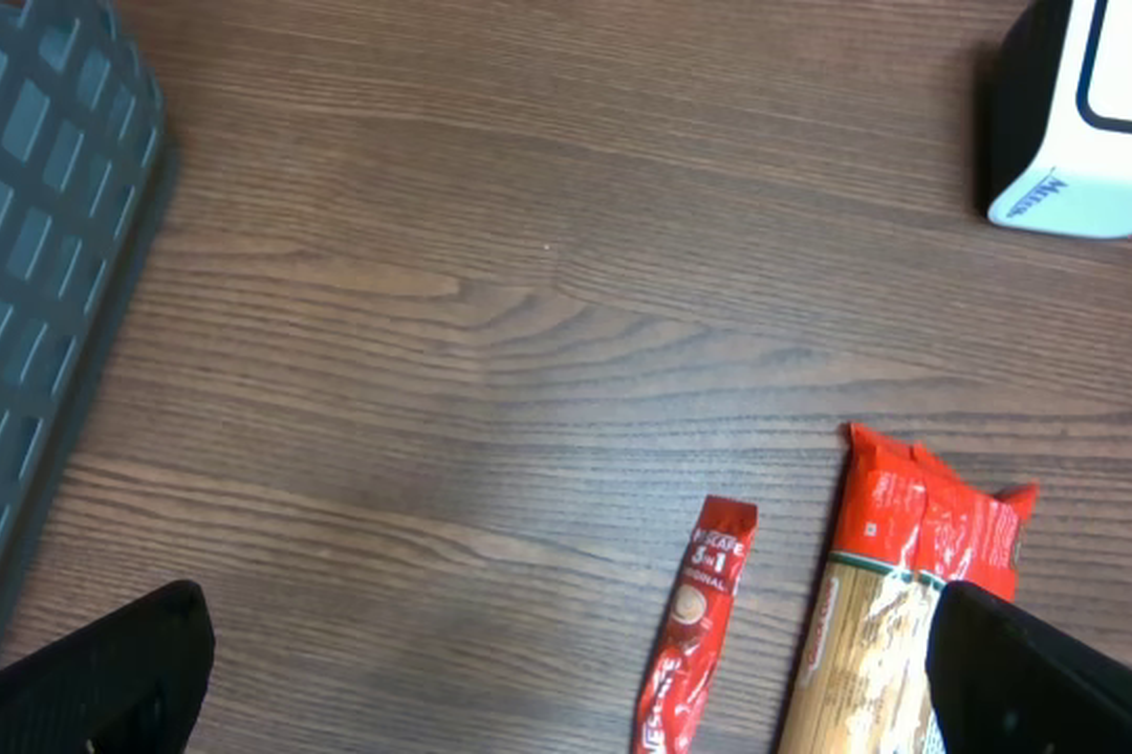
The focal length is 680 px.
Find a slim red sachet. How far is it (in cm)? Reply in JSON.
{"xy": [671, 702], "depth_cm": 30.5}
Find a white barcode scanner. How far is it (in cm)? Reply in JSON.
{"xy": [1109, 135], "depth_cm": 32.1}
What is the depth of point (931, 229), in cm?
37.6
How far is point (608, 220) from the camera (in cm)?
36.6
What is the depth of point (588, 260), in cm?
36.1
